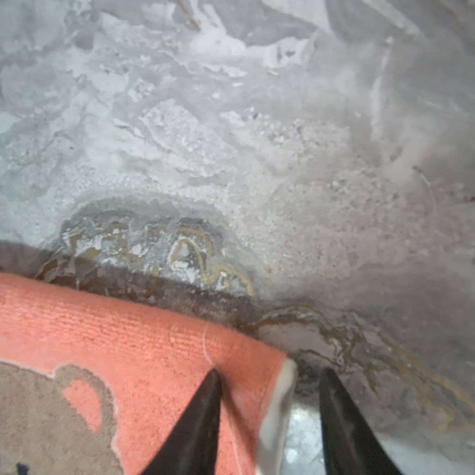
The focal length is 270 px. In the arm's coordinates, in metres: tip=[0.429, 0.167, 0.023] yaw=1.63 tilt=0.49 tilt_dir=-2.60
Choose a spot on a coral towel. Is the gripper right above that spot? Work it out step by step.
Coral towel: pixel (54, 378)
Going straight down, the gripper lands at: (267, 384)
Gap right in the picture ~ -0.097 m
Gap up in the picture ~ -0.010 m, after correcting for the viewing angle (in raw pixels, the point is above the landing spot)
Picture right, in the arm's axes = (cos(yaw), sin(yaw)) = (cos(1.63), sin(1.63)) = (-0.059, 0.998)
Picture up, in the arm's axes = (-sin(yaw), cos(yaw)) = (-0.998, -0.059)
Move = gap right * picture right + gap up * picture up = -0.097 * (-0.059, 0.998) + (-0.010) * (-0.998, -0.059) = (0.016, -0.096) m
Target = tip + move = (0.429, 0.167) + (0.016, -0.096) = (0.445, 0.071) m
Length of the move = sqrt(0.016**2 + (-0.096)**2) = 0.097 m
Lined up (within 0.02 m)? 0.097 >= 0.02, so no
